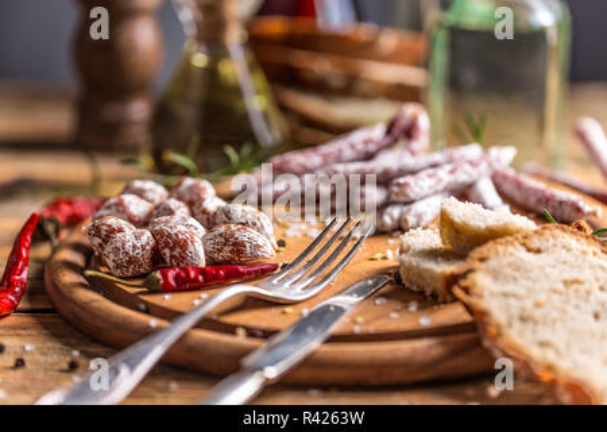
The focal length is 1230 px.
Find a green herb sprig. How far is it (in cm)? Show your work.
Location: (192, 168)
Endpoints: (123, 164), (263, 158)
Size in the image = sqrt((263 - 123)^2 + (164 - 158)^2) = 140 px
Actual size ≈ 8.9 cm
Distance = focal length * actual size / size in the image = 1230 * 8.9 / 140 = 78.2 cm
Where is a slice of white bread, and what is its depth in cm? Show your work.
Location: (476, 224)
Endpoints: (440, 226), (534, 224)
Size in the image = sqrt((534 - 440)^2 + (226 - 224)^2) = 94 px
Actual size ≈ 4.6 cm
Distance = focal length * actual size / size in the image = 1230 * 4.6 / 94 = 60.2 cm
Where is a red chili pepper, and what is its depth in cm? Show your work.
Location: (192, 277)
Endpoints: (85, 274), (278, 266)
Size in the image = sqrt((278 - 85)^2 + (274 - 266)^2) = 193 px
Actual size ≈ 9.2 cm
Distance = focal length * actual size / size in the image = 1230 * 9.2 / 193 = 58.6 cm
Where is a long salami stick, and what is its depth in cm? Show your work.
Location: (403, 162)
Endpoints: (320, 172), (482, 151)
Size in the image = sqrt((482 - 320)^2 + (172 - 151)^2) = 163 px
Actual size ≈ 9.5 cm
Distance = focal length * actual size / size in the image = 1230 * 9.5 / 163 = 71.7 cm
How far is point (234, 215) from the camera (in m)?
0.640
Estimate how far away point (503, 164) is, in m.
0.730
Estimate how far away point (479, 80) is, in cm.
91.0
